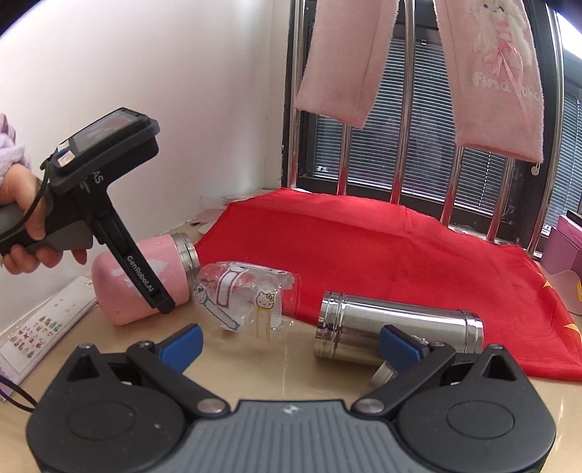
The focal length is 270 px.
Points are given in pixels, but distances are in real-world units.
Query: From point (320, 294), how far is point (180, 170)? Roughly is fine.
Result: Approximately 38 cm.
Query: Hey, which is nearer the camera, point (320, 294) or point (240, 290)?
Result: Point (240, 290).
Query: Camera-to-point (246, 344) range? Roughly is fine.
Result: Approximately 26 cm.
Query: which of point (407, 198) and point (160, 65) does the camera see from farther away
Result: Point (407, 198).
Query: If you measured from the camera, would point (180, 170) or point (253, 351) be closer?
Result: Point (253, 351).
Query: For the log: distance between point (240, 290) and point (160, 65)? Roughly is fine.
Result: Approximately 44 cm.
